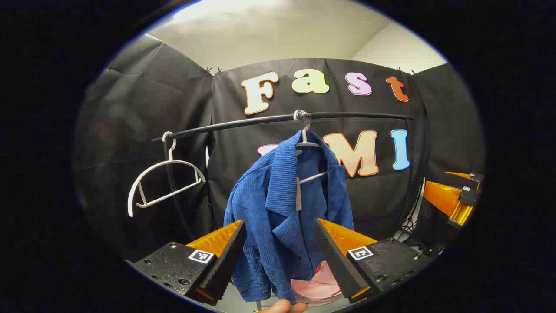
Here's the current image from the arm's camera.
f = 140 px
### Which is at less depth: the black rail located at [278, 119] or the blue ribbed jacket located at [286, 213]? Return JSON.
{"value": "blue ribbed jacket"}

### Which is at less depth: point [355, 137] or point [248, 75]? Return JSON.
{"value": "point [355, 137]"}

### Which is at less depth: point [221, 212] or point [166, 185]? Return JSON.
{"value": "point [166, 185]"}

